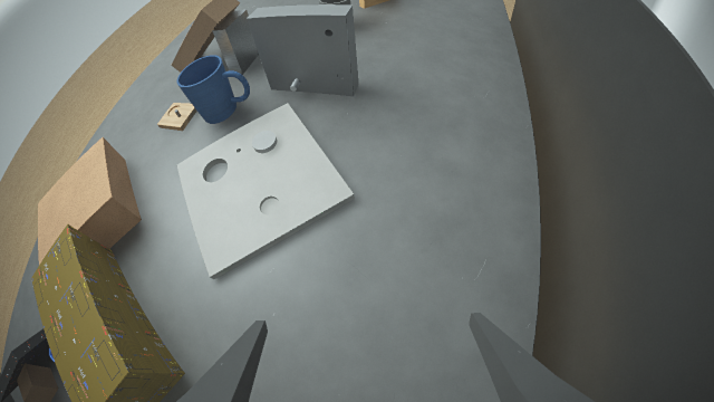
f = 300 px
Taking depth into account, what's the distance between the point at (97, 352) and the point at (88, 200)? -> 250mm
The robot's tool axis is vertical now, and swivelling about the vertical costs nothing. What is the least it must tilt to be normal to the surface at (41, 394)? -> 90°
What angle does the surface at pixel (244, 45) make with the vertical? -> 0°
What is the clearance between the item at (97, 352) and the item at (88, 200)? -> 7mm
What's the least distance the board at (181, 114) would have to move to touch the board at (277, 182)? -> 90mm
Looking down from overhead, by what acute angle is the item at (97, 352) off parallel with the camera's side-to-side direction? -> 40°
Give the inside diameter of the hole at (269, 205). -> 28mm
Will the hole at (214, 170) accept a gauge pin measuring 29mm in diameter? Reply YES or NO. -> YES
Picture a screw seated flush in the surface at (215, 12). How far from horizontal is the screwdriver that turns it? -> 37°
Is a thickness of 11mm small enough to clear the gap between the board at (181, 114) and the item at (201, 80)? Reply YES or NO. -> YES
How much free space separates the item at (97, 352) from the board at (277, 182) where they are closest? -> 118mm
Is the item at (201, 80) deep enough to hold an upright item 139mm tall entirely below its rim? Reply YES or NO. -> NO
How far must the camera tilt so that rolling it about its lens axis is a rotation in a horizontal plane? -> 29°
